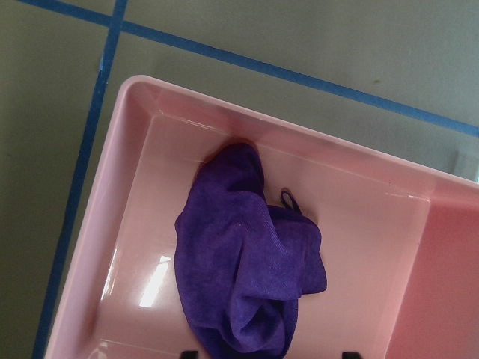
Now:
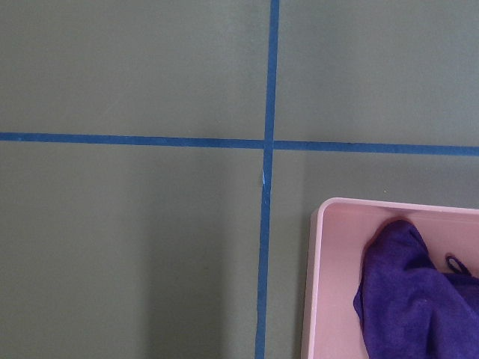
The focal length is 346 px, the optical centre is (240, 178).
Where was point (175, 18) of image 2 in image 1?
out of view
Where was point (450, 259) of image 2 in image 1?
[285, 194]
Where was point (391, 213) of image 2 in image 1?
[236, 134]
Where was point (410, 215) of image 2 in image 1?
[257, 141]
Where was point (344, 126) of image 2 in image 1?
[209, 26]
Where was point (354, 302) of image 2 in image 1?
[176, 222]
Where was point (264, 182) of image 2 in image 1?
[102, 68]
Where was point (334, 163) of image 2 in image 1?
[189, 65]
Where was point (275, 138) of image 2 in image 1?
[125, 18]
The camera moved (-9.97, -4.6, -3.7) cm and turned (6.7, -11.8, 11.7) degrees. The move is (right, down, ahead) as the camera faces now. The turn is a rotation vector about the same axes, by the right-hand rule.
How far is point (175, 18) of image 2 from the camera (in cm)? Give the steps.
Match in image 1: out of view, so can't triangulate
Depth ≈ 40.1 cm
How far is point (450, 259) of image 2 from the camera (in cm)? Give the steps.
Match in image 1: (285, 194)
Lens distortion: small
With the camera's turn undone = (285, 194) rotated by (-6.7, 11.8, -11.7) degrees = (368, 219)
Shift in x = 368 - 450 = -82 px
Pixels from centre = 368 - 240 = 128 px
Depth = (focal length * move right - pixels from centre * move ahead) / shift = (346 * (-9.97) - 128 * (-3.7)) / (-82) = (-3449.62 - (-473.6)) / (-82) = -2976.02 / (-82) = 36.3 cm
